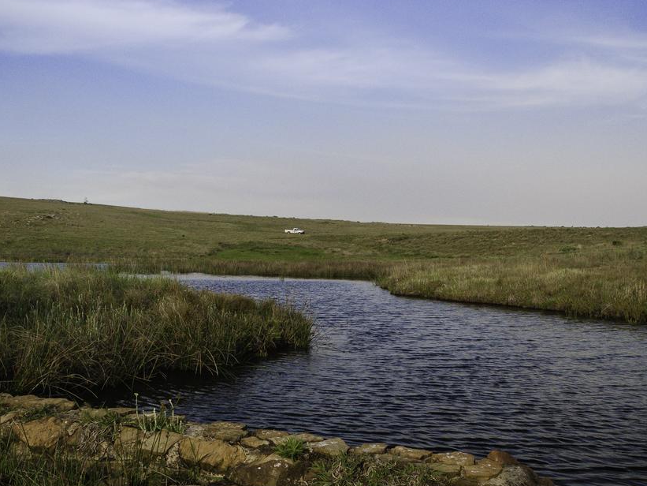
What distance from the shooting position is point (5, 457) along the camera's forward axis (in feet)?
18.0

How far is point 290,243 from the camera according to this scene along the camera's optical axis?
75769 mm

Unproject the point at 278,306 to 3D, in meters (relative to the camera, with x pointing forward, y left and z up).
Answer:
(19.36, 1.53, -2.19)

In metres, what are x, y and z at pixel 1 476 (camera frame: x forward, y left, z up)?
(5.17, 2.91, -2.11)

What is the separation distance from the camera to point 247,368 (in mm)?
15172

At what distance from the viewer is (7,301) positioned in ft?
47.5

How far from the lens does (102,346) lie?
1285 centimetres

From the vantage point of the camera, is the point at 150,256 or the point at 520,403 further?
the point at 150,256

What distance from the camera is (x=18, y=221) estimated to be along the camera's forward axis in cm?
7232

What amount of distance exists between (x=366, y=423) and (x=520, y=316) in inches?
684

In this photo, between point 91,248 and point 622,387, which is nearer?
point 622,387

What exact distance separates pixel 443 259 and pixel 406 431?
4630cm

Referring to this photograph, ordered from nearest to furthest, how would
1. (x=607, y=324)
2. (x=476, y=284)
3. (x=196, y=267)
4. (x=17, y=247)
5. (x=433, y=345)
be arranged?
1. (x=433, y=345)
2. (x=607, y=324)
3. (x=476, y=284)
4. (x=196, y=267)
5. (x=17, y=247)

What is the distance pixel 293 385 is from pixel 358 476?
799cm

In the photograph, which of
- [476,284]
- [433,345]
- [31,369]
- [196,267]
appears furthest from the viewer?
[196,267]

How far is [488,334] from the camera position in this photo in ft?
67.8

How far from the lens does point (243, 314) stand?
17652 millimetres

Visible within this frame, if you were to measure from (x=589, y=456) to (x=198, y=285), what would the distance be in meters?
26.1

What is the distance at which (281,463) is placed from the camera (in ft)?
19.6

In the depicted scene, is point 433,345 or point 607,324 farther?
point 607,324

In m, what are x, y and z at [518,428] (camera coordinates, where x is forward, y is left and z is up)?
(10.12, -3.54, -3.37)

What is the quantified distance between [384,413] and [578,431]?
3509 mm

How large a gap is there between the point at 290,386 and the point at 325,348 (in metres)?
4.75
